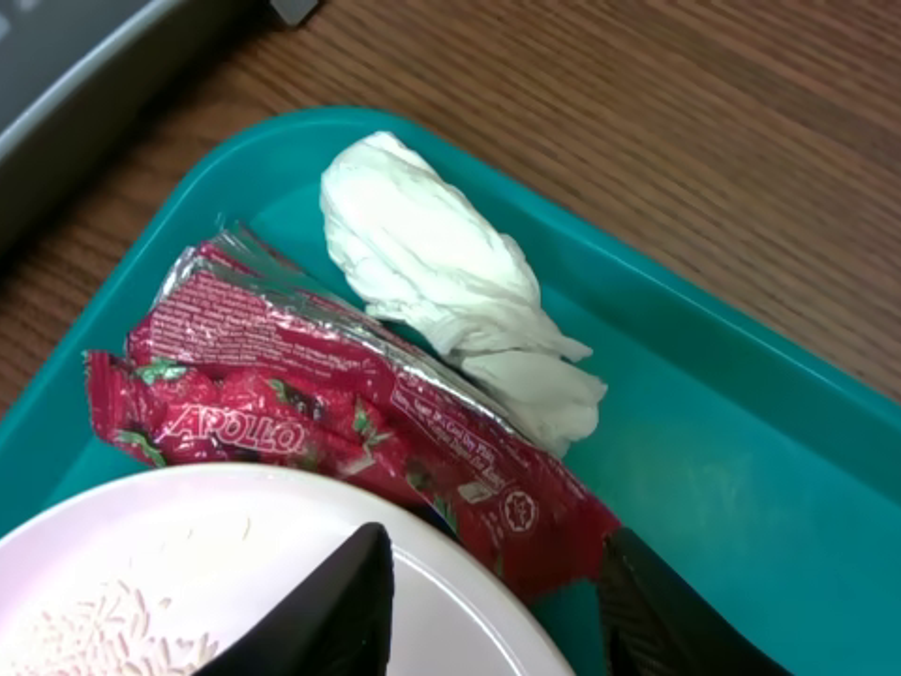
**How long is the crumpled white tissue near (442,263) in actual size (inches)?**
3.4 in

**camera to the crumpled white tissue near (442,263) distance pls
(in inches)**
5.5 in

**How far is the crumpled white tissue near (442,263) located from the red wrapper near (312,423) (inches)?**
1.9 in

